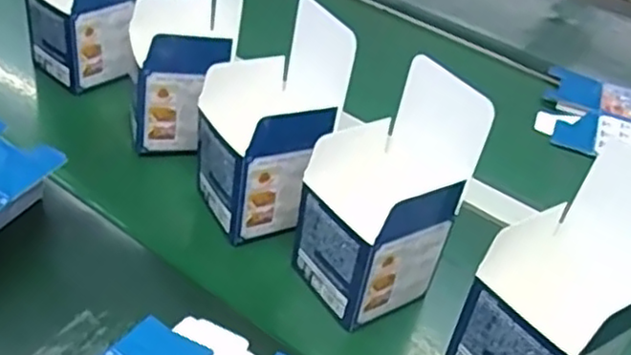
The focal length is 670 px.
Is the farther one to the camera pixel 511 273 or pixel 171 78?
pixel 171 78

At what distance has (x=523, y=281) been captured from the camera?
45.0 centimetres

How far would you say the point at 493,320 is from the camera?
44.8cm

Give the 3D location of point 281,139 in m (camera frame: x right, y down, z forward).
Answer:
(-0.026, -0.029, 0.516)

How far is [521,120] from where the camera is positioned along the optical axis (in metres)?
0.750

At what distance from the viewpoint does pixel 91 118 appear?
70.0cm

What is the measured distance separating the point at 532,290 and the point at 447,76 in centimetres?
15.5

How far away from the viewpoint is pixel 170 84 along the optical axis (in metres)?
0.591

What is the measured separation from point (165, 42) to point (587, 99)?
489mm

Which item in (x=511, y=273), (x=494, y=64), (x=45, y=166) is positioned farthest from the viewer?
(x=494, y=64)

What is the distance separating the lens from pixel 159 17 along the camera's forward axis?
64.5 cm

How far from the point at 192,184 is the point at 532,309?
1.065ft

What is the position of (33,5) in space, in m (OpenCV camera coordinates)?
(-0.278, -0.171, 0.666)

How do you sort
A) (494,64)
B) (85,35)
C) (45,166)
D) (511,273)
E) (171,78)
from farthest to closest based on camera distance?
1. (494,64)
2. (85,35)
3. (171,78)
4. (45,166)
5. (511,273)

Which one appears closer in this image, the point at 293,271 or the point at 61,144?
the point at 293,271

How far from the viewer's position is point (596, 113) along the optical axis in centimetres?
76.1

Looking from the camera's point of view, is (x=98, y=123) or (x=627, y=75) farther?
(x=627, y=75)

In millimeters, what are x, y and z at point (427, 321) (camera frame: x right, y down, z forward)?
(94, 120, 562)

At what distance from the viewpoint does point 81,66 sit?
2.207 ft

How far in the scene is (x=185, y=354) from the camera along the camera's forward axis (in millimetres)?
452

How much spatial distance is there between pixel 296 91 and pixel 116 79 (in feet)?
0.721

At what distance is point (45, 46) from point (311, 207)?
364mm

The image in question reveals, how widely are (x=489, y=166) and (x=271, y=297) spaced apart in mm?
264
